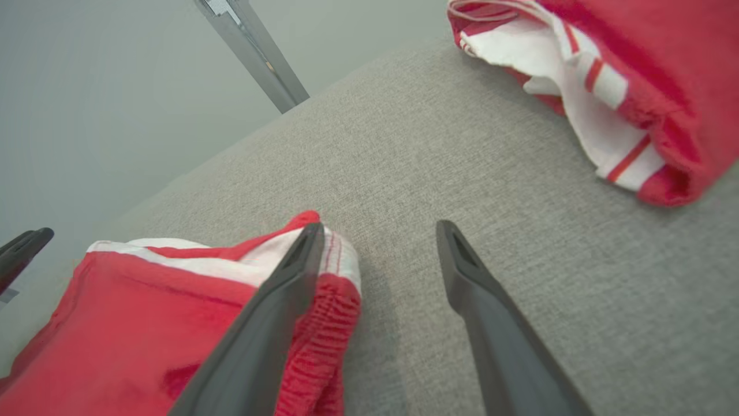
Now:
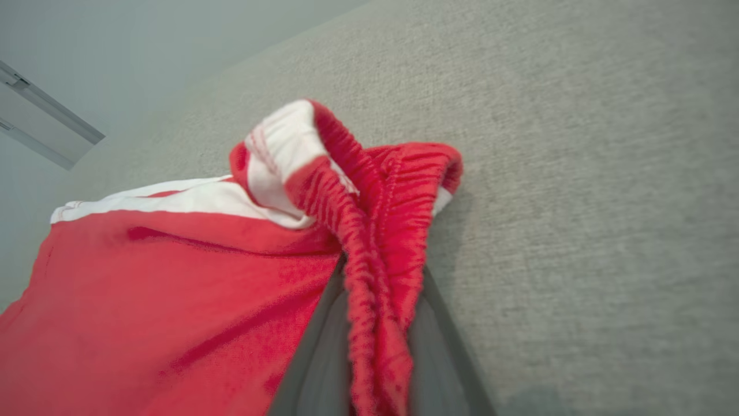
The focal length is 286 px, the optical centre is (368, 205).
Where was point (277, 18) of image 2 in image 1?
[176, 153]
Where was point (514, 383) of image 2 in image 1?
out of view
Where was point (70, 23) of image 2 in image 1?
out of view
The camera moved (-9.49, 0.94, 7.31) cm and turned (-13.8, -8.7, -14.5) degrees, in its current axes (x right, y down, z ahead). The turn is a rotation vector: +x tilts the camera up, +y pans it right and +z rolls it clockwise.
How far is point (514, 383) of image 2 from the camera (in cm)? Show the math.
Match in image 1: out of view, so can't triangulate
Estimated depth: about 7.0 cm
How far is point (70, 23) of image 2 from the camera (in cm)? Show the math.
Match in image 1: out of view, so can't triangulate
Estimated depth: about 57.5 cm
